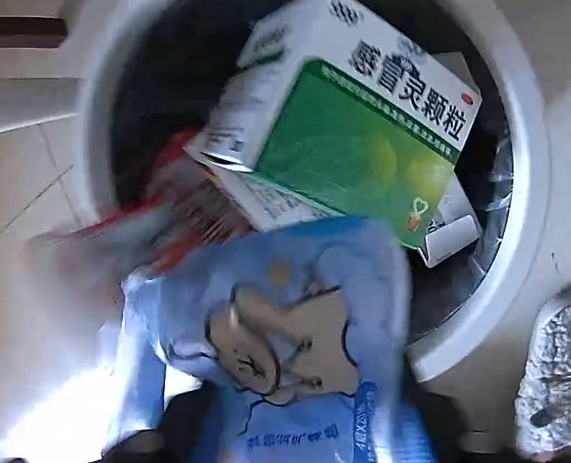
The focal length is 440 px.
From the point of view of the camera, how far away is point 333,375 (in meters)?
0.09

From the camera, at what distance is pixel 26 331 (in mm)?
769

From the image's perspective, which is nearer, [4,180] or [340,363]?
[340,363]

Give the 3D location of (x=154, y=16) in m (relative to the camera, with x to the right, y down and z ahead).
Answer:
(-0.072, -0.116, 0.212)

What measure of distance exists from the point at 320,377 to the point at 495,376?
1.404ft

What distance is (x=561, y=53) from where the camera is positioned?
1.074ft

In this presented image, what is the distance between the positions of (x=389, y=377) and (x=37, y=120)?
1.523 feet

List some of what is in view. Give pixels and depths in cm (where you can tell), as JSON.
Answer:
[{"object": "bin", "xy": [521, 102]}, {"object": "crumpled blue plastic package", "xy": [284, 346], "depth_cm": 9.4}]

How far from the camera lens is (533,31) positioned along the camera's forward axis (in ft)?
1.09

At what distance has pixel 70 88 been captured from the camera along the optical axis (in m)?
0.44

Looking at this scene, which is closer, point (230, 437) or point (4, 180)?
point (230, 437)

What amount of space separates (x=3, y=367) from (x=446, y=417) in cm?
111.0

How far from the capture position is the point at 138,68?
23.6cm

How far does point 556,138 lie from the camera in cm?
35.0

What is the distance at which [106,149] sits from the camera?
242mm

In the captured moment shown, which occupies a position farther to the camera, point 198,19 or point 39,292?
point 39,292

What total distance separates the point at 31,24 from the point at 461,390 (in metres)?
0.73

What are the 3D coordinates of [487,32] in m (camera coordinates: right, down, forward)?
(0.079, -0.080, 0.150)
